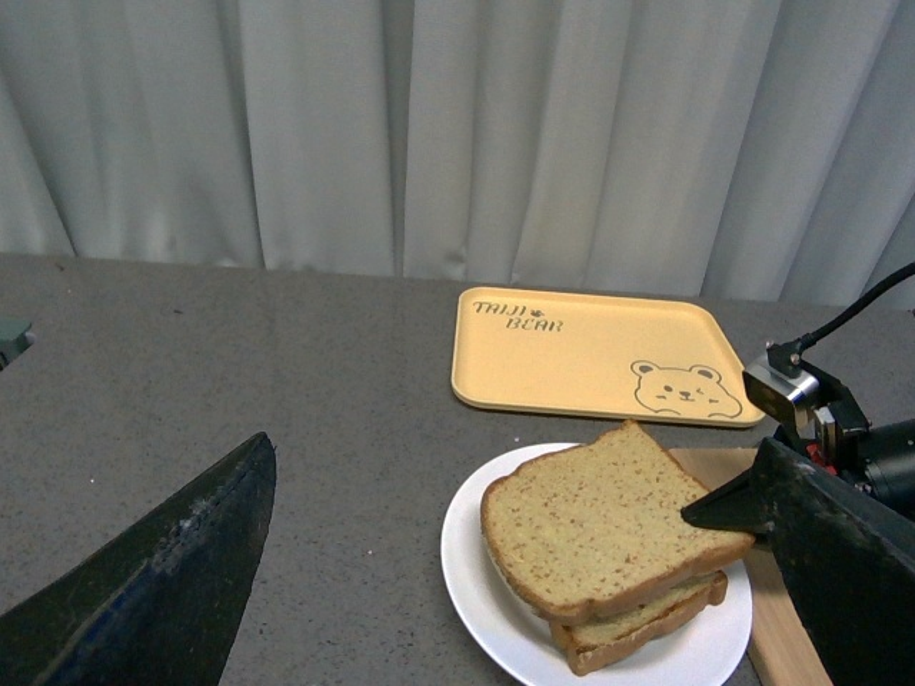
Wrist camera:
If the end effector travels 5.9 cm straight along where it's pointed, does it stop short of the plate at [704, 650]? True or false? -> True
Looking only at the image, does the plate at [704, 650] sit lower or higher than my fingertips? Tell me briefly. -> In the image, the plate at [704, 650] appears lower than the fingertips.
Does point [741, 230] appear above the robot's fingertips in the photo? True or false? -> True.
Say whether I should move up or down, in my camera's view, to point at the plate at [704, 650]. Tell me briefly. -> Camera frame says down.
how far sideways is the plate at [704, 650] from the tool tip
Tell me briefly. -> 13.5 cm right to line up with the plate at [704, 650].
